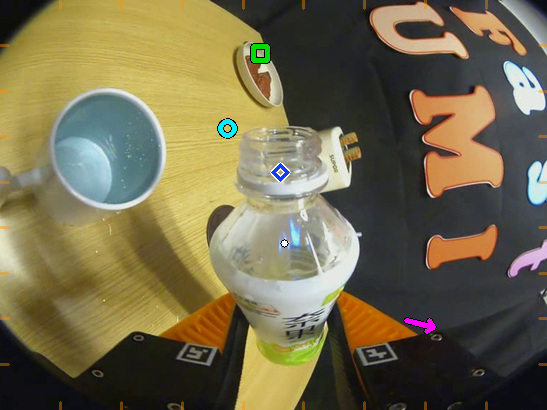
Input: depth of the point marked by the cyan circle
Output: approximately 40.4 cm
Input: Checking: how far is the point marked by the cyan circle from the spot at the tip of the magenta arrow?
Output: approximately 115.2 cm
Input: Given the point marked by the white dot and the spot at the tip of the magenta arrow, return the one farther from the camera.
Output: the spot at the tip of the magenta arrow
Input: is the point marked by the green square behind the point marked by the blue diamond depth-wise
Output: yes
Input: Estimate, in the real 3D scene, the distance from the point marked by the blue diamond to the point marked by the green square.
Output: approximately 65.7 cm
